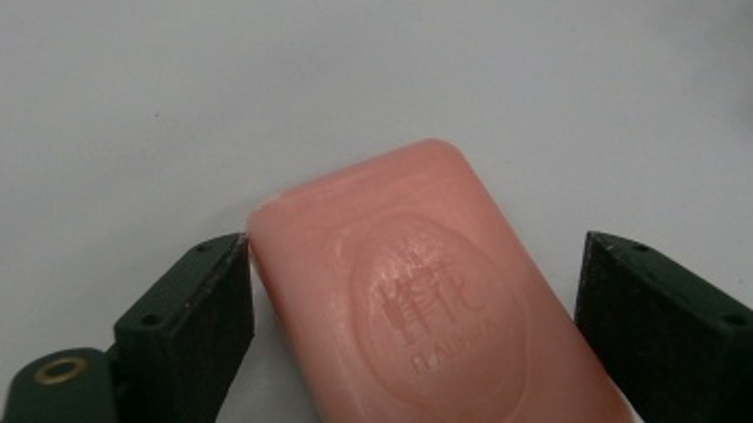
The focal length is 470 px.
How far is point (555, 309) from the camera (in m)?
0.09
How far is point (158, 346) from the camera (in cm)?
6.2
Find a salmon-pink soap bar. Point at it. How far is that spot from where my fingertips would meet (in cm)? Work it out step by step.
Where the fingertips would meet: at (404, 266), depth: about 11.4 cm
Salmon-pink soap bar: at (471, 404), depth: about 8.2 cm
Forward = object depth - fingertip depth = 8.2 - 11.4 = -3.2 cm
Right of the fingertips: about 0.9 cm
Down from the fingertips: about 2.2 cm
Distance = sqrt(forward^2 + right^2 + down^2) = sqrt((-3.2)^2 + 0.9^2 + 2.2^2) = 4.0 cm
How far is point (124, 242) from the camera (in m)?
0.12
